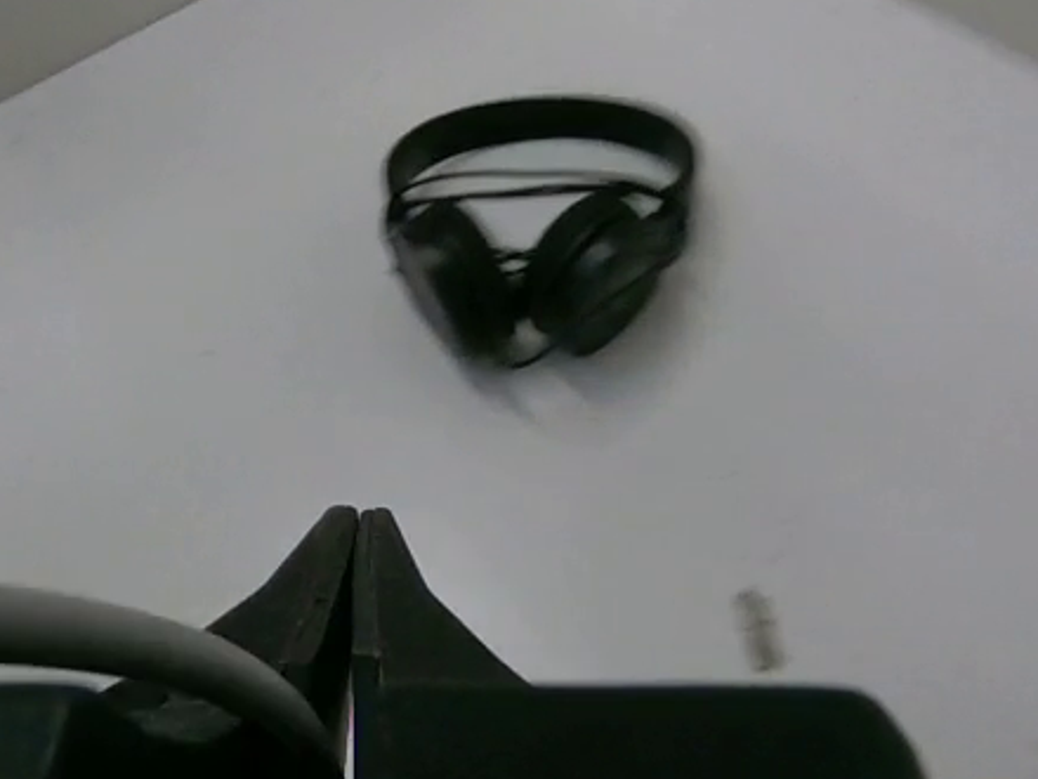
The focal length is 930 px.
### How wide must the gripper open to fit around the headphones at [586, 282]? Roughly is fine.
0.13 m

